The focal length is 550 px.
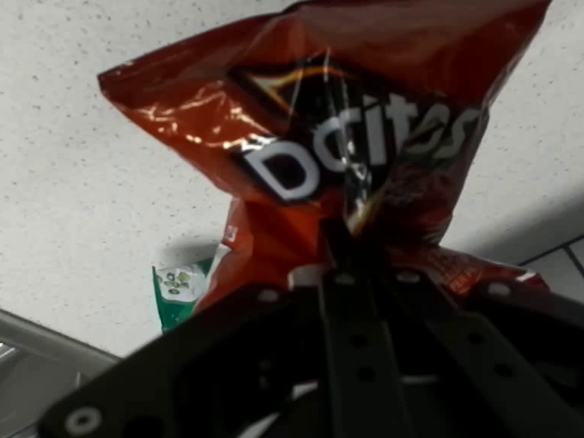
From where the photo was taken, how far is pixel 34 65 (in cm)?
28.9

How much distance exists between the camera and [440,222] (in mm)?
160

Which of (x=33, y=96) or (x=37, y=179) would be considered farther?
(x=37, y=179)

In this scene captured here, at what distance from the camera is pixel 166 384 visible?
0.301ft

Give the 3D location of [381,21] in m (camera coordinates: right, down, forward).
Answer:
(0.022, -0.048, 0.135)

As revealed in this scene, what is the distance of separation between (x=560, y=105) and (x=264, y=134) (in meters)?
0.326

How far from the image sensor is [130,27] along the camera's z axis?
0.936 feet

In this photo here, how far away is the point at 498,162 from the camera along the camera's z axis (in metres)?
0.428

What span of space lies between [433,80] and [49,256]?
1.176 ft

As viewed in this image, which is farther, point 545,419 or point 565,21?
point 565,21

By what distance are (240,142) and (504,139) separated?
1.051 ft

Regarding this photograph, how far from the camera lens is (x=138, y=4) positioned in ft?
0.908

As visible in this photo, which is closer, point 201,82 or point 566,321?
point 566,321

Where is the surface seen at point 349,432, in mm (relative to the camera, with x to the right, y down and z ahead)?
(7, 29, 76)

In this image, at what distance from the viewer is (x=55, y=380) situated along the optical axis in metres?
0.653

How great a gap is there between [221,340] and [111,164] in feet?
0.908

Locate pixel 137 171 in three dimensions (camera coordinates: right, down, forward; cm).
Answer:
(-10.4, -3.2, 36.2)

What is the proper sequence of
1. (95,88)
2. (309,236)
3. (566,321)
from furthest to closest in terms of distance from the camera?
1. (95,88)
2. (309,236)
3. (566,321)

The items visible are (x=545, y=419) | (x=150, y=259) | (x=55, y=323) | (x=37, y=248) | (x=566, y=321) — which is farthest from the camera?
(x=55, y=323)

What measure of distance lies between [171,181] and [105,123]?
0.213ft

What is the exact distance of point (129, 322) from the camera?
1.622 feet

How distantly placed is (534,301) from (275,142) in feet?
0.219

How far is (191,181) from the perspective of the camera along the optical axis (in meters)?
0.379
